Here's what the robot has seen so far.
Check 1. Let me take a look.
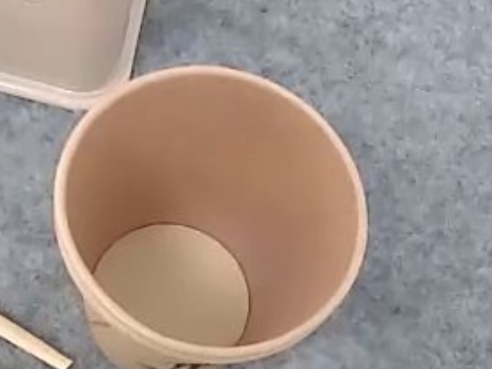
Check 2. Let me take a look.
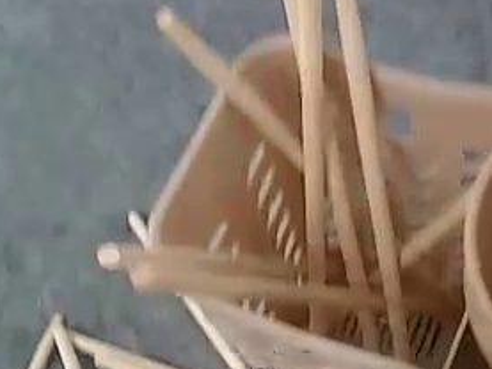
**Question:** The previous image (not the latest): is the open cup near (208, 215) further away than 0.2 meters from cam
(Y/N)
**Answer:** Y

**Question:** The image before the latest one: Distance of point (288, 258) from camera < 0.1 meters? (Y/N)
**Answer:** N

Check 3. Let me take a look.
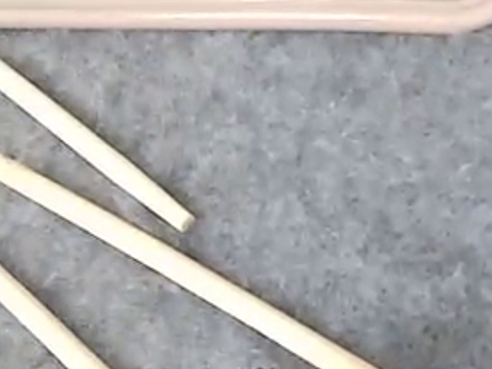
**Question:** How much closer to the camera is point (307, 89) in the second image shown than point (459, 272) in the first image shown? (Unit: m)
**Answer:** 0.099 meters

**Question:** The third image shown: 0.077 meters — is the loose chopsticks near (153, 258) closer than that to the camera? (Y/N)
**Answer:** N

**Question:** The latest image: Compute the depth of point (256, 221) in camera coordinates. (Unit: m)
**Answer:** around 0.167 meters

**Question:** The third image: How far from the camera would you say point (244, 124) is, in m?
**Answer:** around 0.176 meters

